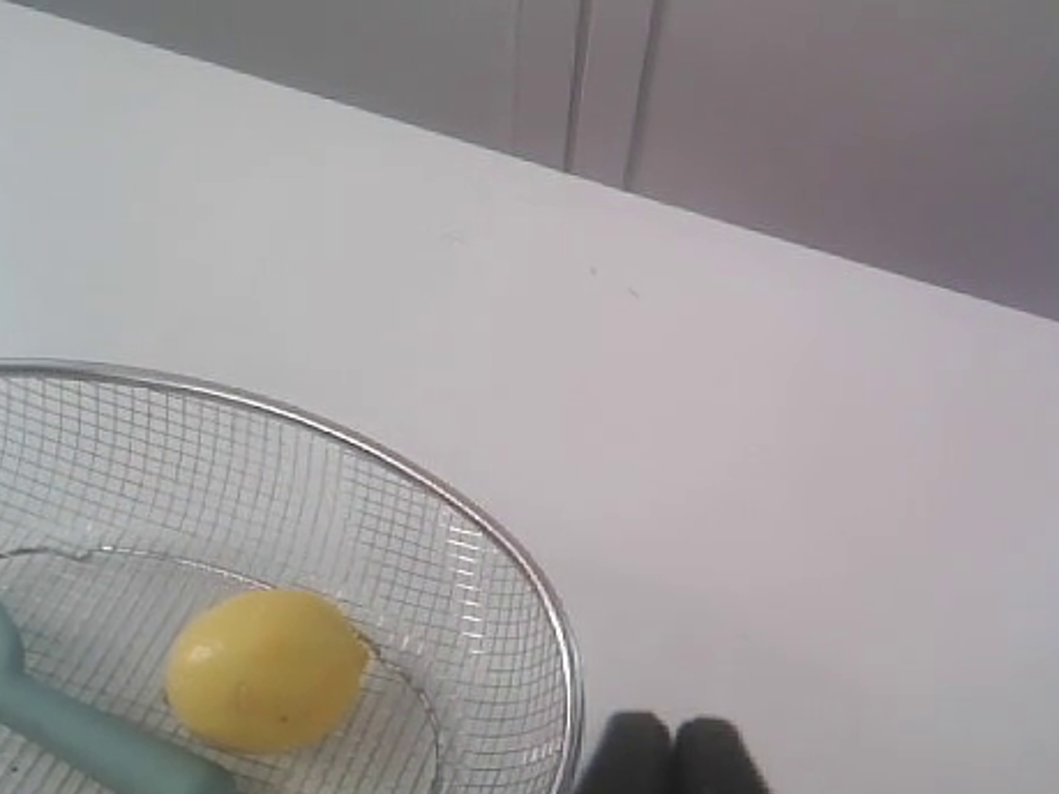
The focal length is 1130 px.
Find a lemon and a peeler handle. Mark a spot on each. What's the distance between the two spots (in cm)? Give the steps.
Lemon: pixel (268, 668), depth ~ 39.6 cm
Peeler handle: pixel (164, 778), depth ~ 40.8 cm
Offset across the image ~ 5.8 cm
Depth offset = 40.8 - 39.6 = 1.2 cm
Total distance = sqrt(offset across the image**2 + depth offset**2) = sqrt(5.8**2 + 1.2**2) = 5.9 cm
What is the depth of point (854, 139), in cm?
95.4
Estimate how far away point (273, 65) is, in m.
0.985
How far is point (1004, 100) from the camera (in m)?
0.906
